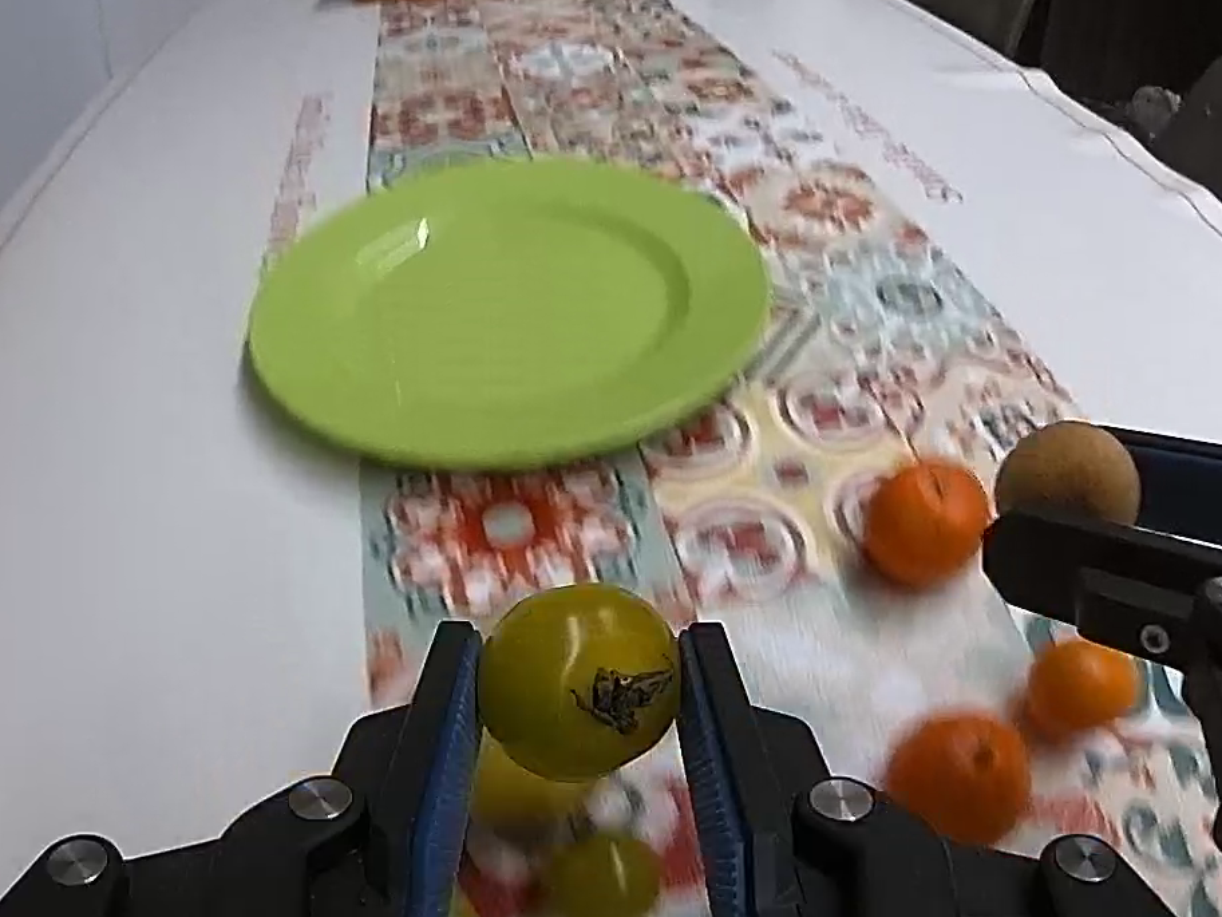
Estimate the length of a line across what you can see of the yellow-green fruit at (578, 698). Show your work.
Real size ≈ 2.7 cm
Endpoints: (578, 585), (578, 779)
Apparent size = 779 - 585 = 194 px
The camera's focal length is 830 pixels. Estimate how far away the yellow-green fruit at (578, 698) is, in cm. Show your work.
Distance = focal length * real size / apparent size = 830 * 2.7 / 194 = 11.6 cm
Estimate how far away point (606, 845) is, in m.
0.169
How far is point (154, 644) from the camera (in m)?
0.235
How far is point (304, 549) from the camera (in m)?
0.263
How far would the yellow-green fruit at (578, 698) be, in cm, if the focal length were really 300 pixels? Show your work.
Distance = focal length * real size / apparent size = 300 * 2.7 / 194 = 4.2 cm
